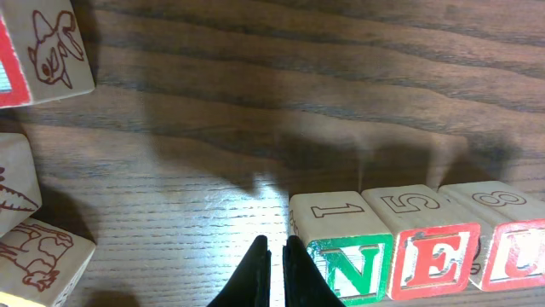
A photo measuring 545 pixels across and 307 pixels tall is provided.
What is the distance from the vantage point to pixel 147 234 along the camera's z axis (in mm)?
112

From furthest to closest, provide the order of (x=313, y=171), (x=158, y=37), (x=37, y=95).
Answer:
(x=313, y=171) → (x=158, y=37) → (x=37, y=95)

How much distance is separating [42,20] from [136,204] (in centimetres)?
6.5

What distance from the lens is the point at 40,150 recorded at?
0.315ft

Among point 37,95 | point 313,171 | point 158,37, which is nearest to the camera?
point 37,95

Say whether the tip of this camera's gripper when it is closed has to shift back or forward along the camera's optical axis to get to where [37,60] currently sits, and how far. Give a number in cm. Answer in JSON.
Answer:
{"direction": "back", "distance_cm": 2.9}

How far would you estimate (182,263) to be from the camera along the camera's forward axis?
0.389 feet

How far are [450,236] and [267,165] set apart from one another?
0.068 metres

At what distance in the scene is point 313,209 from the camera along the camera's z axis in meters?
0.103

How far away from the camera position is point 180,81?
9.4 cm

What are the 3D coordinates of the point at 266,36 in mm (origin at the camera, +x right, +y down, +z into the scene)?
(-2, -40, 93)

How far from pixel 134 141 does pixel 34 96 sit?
3.6 centimetres

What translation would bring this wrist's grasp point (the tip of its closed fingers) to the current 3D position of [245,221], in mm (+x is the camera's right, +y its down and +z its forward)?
(-11, -6, 20)

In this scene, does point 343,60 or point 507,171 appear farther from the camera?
point 507,171

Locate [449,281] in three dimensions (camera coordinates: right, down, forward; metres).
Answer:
(0.063, 0.046, 0.099)

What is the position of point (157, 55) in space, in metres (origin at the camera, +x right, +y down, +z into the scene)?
(-0.038, -0.033, 0.091)

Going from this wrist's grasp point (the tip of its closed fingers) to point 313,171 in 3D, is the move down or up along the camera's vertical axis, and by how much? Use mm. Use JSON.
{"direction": "up", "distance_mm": 26}

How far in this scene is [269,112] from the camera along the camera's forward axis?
102 millimetres

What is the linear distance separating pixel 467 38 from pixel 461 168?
5.3cm

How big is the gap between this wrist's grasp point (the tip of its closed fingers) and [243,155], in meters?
0.036

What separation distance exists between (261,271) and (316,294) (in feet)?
0.073

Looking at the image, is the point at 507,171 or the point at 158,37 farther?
the point at 507,171

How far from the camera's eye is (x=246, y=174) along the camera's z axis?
10.8 cm

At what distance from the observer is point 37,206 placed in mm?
99

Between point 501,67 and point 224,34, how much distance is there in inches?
4.21

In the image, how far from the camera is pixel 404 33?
0.322ft

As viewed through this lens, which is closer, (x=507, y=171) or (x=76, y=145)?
(x=76, y=145)
